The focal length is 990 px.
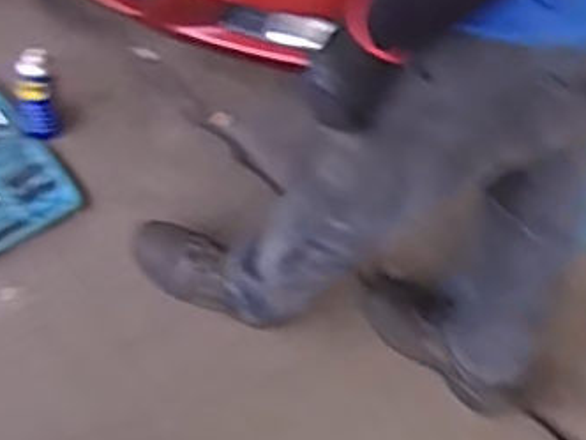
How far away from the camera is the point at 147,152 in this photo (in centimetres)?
188.4

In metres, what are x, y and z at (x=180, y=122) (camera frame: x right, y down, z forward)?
(-0.221, -0.191, 1.938)

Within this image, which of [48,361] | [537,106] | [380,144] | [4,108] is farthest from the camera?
[4,108]

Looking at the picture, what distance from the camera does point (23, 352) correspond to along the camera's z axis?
63.37 inches

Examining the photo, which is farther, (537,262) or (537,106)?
(537,262)

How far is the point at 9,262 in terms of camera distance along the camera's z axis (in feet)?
5.621

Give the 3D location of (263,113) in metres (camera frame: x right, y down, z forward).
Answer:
(-0.058, -0.207, 1.938)

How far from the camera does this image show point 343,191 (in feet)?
3.807

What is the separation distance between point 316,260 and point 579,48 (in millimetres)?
512

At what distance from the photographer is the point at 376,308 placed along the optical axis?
1.656 m

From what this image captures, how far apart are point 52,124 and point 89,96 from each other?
0.346 ft

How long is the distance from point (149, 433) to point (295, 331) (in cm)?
28.9

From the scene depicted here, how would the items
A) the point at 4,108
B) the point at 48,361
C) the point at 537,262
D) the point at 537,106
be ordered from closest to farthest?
the point at 537,106 < the point at 537,262 < the point at 48,361 < the point at 4,108

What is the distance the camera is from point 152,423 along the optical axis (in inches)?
61.15

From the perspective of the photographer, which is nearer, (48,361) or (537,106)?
(537,106)

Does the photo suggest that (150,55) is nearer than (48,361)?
No

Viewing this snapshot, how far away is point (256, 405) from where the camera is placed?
5.255 ft

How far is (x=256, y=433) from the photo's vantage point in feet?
5.209

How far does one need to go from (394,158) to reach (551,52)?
22.7 centimetres

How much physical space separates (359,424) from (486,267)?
0.356 metres

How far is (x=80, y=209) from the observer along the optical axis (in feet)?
5.808

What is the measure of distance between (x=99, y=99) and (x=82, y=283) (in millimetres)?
446

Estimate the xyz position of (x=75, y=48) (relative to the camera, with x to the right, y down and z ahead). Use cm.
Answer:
(-44.6, -35.0, 199.6)
